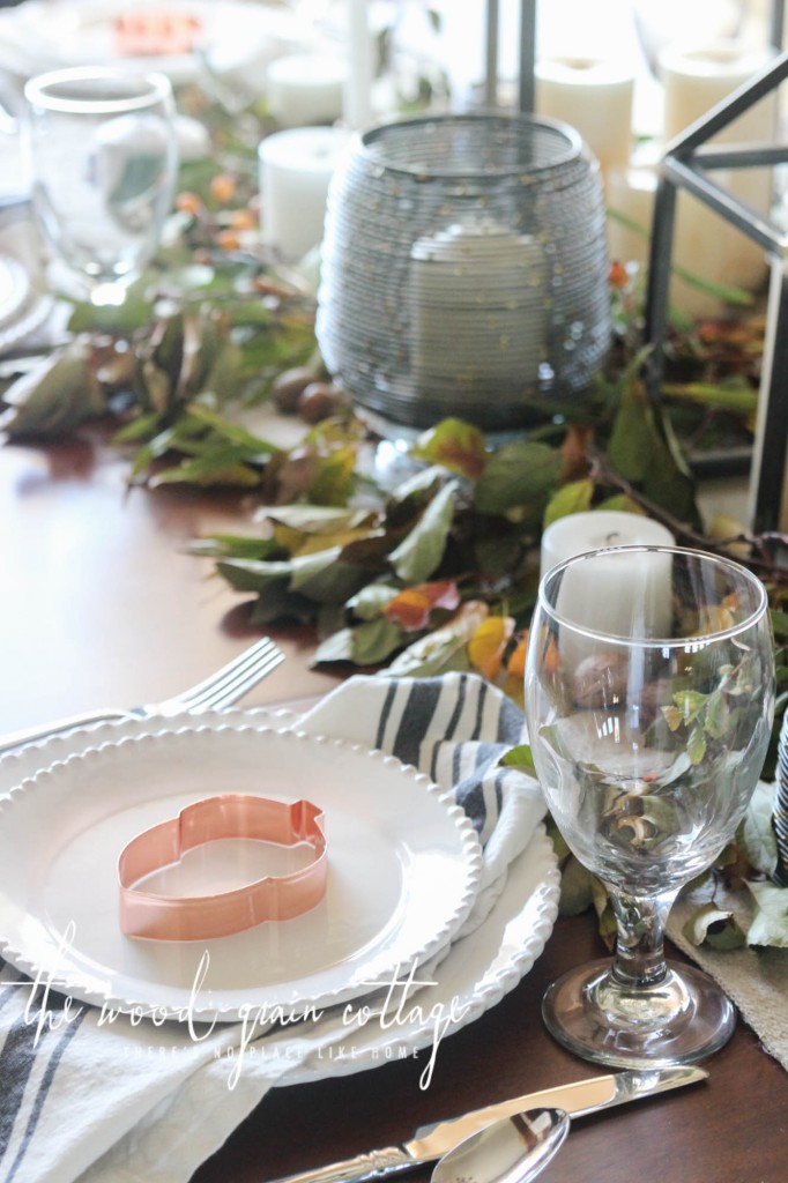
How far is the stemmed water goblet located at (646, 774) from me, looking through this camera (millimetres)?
779 millimetres

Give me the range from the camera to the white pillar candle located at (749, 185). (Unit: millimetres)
1401 millimetres

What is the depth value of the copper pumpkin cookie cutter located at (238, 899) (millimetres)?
806 millimetres

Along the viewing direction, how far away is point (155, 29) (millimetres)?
1982 millimetres

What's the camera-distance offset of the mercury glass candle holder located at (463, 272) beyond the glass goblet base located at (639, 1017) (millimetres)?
366 millimetres

